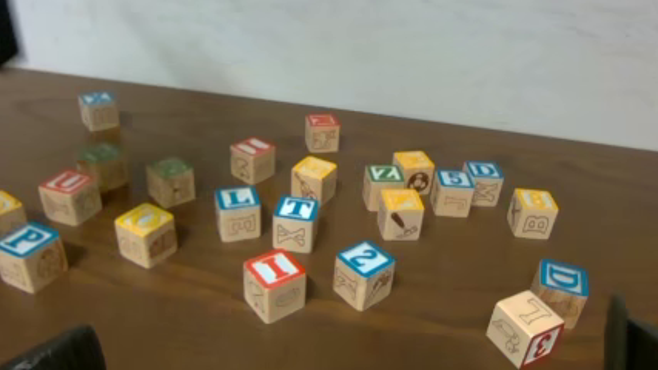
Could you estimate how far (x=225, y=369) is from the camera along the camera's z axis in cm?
29.0

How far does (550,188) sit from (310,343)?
12.27 inches

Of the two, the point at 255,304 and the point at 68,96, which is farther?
the point at 68,96

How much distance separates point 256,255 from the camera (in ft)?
1.24

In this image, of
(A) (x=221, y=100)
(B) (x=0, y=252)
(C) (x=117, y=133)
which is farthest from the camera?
(A) (x=221, y=100)

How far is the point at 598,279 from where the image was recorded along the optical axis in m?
0.38

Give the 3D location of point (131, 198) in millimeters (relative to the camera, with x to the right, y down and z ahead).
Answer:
(-167, 11, 431)

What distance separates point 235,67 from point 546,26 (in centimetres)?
36.3

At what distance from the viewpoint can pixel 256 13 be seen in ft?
1.91

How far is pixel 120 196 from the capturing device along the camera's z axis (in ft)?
1.41

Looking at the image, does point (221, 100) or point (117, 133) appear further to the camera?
point (221, 100)

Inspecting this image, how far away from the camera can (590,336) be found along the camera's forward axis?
32.6cm

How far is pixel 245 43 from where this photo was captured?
0.60 metres

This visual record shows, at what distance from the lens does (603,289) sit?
36.7cm

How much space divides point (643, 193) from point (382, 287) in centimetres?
33.3

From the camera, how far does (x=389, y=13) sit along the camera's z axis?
0.56 meters

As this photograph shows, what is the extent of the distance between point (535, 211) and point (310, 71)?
1.053ft

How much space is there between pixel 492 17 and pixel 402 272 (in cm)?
32.7

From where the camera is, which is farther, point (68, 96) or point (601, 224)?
point (68, 96)

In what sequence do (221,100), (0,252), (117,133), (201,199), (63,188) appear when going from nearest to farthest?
1. (0,252)
2. (63,188)
3. (201,199)
4. (117,133)
5. (221,100)

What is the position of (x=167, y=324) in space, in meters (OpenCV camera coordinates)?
(-0.101, 0.087, 0.316)

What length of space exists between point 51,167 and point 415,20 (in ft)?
1.31

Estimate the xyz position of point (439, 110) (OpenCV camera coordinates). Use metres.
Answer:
(0.136, -0.091, 0.605)
